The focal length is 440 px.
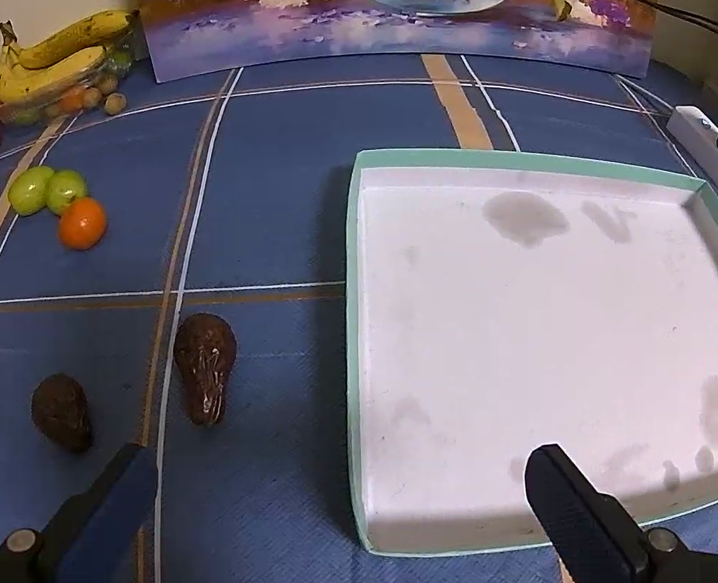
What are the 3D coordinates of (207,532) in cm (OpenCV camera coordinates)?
(-7.2, 11.5, 17.5)

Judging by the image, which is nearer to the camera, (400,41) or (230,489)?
(230,489)

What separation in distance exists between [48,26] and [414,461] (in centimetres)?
65.3

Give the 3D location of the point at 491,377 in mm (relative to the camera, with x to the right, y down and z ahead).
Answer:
(69, 44, 214)

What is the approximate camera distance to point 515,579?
157mm

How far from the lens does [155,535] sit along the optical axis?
6.77 inches

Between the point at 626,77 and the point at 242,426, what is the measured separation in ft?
1.86

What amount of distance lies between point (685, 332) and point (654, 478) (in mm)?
104

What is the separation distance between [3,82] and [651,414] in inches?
27.47

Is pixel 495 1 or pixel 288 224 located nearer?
pixel 288 224

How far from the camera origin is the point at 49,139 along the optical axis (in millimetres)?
377

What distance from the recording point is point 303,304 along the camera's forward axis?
245mm

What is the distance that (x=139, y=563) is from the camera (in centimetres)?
16.3

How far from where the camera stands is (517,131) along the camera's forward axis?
1.077 feet

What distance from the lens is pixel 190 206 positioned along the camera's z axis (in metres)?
0.29

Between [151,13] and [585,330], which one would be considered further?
[151,13]

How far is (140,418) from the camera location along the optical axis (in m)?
0.21
